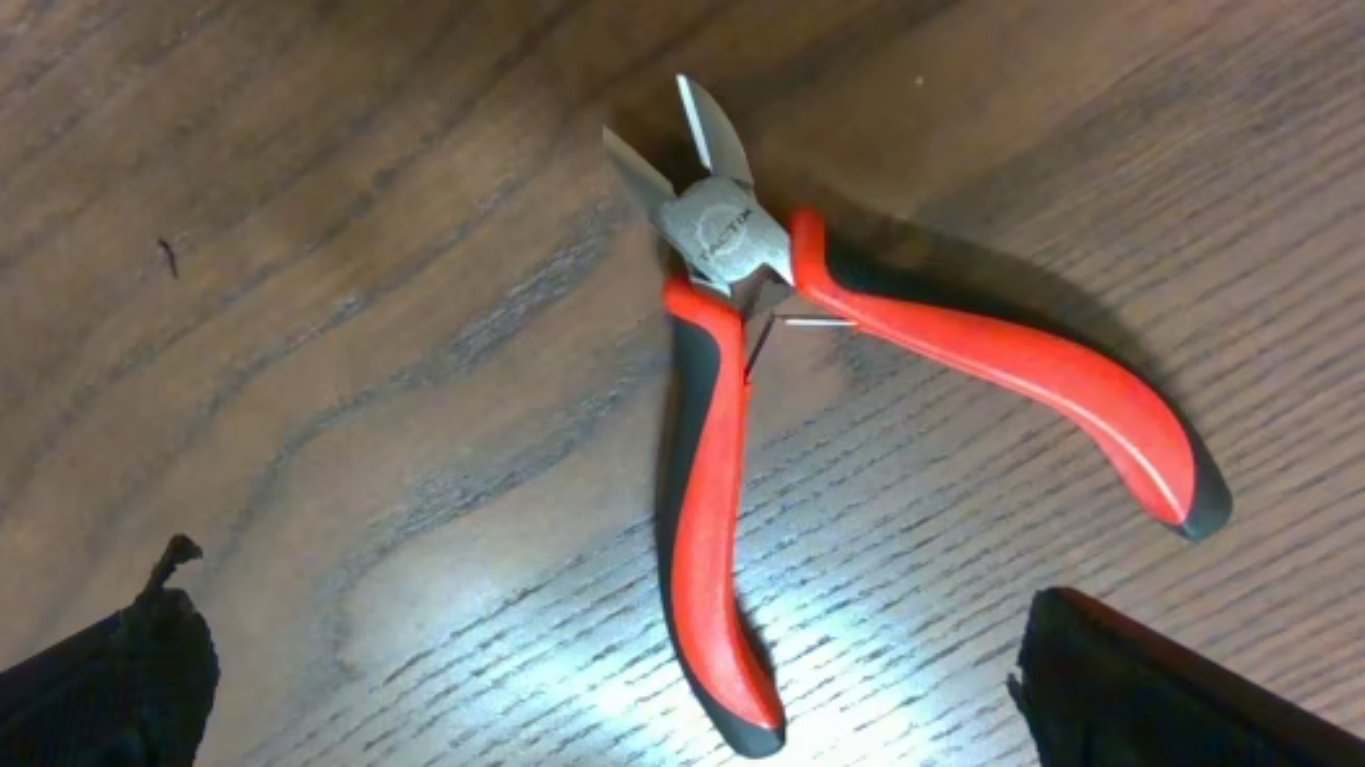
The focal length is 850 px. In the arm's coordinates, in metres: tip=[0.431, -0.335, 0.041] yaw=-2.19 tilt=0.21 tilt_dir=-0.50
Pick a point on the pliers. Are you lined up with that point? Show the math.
Pliers: at (994, 341)
Spot straight below the gripper: (616, 495)
Gap right in the picture ≈ 0.054 m
Gap up in the picture ≈ 0.031 m
Picture right, in the arm's axes = (cos(yaw), sin(yaw)) = (cos(-2.19), sin(-2.19)) = (-0.580, -0.814)
Picture up, in the arm's axes = (-sin(yaw), cos(yaw)) = (0.814, -0.580)
Move = gap right × picture right + gap up × picture up = 0.054 × (-0.580, -0.814) + 0.031 × (0.814, -0.580) = (-0.006, -0.062) m
New position = tip + move = (0.431, -0.335) + (-0.006, -0.062) = (0.425, -0.397) m
Distance to move = √((-0.006)² + (-0.062)²) = 0.062 m
Lined up (within 0.02 m)? 0.062 ≥ 0.02, so no
